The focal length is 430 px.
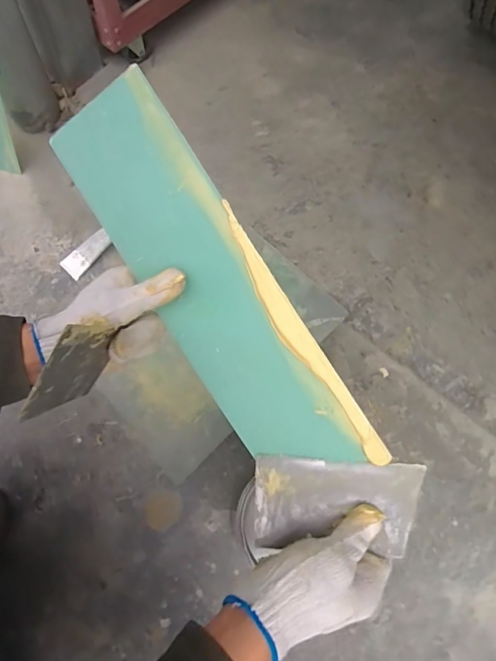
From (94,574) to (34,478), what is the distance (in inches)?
6.71

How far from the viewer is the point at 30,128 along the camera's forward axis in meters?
0.87

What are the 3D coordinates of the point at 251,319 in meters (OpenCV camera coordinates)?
(0.002, -0.011, 0.368)

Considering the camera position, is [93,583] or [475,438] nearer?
[93,583]

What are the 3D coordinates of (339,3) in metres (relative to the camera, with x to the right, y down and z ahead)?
(0.233, -0.840, 1.035)

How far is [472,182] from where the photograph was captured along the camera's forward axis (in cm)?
91.5

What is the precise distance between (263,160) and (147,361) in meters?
0.49

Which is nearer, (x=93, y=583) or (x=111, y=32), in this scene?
(x=93, y=583)

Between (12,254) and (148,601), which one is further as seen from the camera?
(12,254)

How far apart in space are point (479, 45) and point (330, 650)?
1.26 metres

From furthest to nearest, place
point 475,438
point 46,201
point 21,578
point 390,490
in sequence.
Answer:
point 46,201 > point 475,438 > point 21,578 > point 390,490

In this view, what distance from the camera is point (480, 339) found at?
809mm

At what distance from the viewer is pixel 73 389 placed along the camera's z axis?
1.076 feet

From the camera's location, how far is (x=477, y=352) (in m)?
0.81

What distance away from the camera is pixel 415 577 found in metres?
0.71

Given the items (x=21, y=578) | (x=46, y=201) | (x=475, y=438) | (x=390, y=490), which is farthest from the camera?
(x=46, y=201)

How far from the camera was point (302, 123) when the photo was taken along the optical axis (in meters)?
0.93

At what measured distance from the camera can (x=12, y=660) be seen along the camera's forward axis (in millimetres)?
635

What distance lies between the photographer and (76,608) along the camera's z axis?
65.6 centimetres

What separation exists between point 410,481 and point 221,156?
28.60 inches

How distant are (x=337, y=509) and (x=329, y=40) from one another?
1.07 meters

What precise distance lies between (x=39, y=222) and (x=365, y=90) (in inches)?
30.84

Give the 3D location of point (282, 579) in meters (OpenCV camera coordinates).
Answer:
(0.022, 0.177, 0.334)
